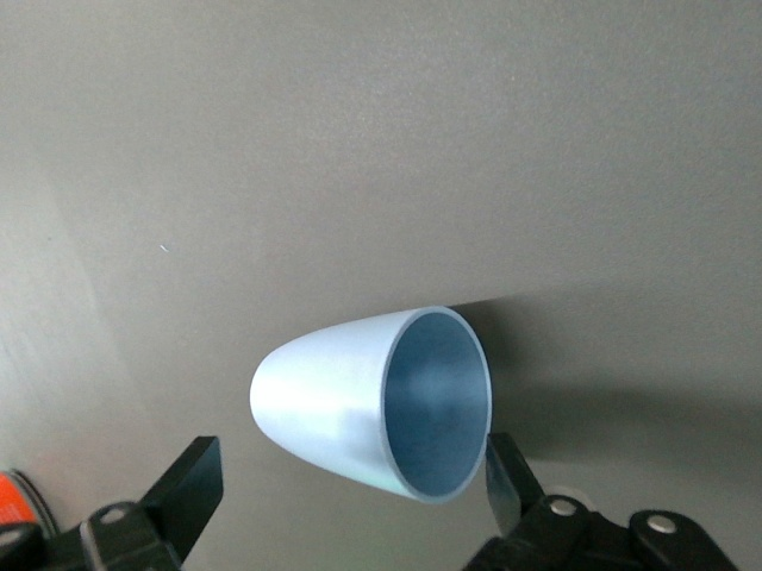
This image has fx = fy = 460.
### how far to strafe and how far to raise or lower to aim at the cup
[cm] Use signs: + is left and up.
[-0.8, 2.6]

